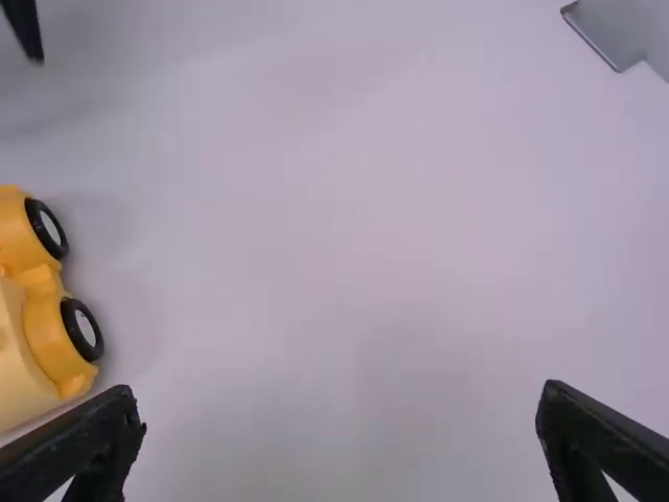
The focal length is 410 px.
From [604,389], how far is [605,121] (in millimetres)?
175

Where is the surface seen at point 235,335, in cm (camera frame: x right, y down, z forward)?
(-4.6, 3.6, 18.7)

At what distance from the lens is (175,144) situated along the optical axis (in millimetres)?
214

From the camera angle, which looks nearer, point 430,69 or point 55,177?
point 55,177

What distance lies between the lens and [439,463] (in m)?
0.182

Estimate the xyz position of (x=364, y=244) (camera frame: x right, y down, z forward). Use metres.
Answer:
(0.015, -0.006, 0.212)

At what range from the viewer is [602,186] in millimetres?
250

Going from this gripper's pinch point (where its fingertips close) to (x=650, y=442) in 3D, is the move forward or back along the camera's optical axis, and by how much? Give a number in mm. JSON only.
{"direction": "back", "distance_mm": 31}

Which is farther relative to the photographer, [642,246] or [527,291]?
[642,246]

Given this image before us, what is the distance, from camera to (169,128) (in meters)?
0.217

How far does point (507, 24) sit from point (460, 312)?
0.216 metres

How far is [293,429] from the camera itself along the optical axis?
0.581 ft

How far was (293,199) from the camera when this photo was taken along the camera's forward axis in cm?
21.4

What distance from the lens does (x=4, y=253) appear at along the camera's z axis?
16.2 centimetres

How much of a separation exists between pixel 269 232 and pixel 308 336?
55mm

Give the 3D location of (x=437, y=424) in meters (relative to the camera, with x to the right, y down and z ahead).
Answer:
(0.047, 0.077, 0.187)

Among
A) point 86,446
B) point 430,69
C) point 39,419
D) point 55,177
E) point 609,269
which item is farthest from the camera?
point 430,69

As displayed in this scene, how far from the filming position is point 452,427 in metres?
0.188

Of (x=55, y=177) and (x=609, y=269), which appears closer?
(x=55, y=177)

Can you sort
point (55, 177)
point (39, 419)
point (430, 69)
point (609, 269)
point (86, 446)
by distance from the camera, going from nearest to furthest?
point (86, 446) < point (39, 419) < point (55, 177) < point (609, 269) < point (430, 69)

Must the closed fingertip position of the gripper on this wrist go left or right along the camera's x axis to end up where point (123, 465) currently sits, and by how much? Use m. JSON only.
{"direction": "left", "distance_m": 0.047}

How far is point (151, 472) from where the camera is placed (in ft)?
0.536

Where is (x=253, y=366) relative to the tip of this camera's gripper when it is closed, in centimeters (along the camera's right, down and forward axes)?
(-3.7, 1.5, 8.8)

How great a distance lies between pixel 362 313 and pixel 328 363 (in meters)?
0.029

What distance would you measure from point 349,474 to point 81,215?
0.171 m

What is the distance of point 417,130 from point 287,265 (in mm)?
114

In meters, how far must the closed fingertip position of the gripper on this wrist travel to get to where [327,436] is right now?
0.094
